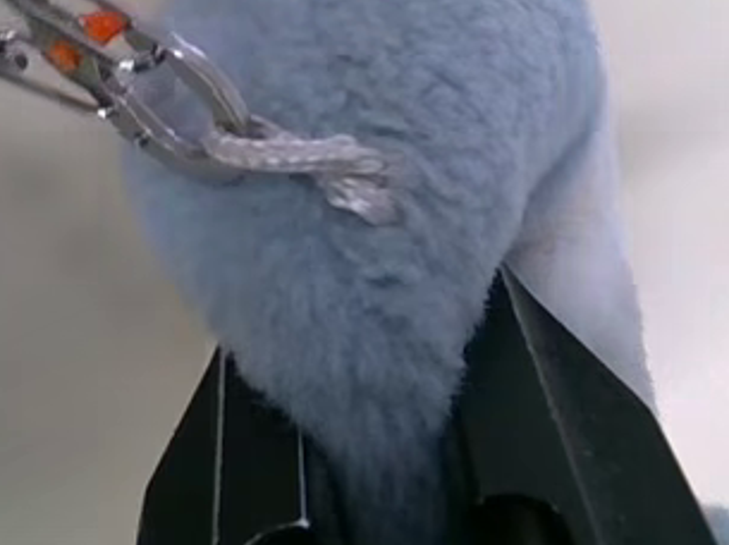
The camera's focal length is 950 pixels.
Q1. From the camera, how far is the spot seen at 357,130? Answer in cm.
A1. 7.2 centimeters, roughly.

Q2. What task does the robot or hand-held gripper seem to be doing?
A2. It seems to be gripping or picking up a soft, fuzzy object that has a clasp attached.

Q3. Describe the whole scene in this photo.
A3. A fluffy, light blue object fills the middle of the view, with its lower part between two black gripper jaws. A pale cord loop on it is linked to a shiny metal clasp with orange details at the upper left. The background is plain, pale and blurry.

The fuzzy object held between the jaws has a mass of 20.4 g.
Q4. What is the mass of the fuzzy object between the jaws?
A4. 20.4 g

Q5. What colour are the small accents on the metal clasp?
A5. The small accents on the clasp are orange.

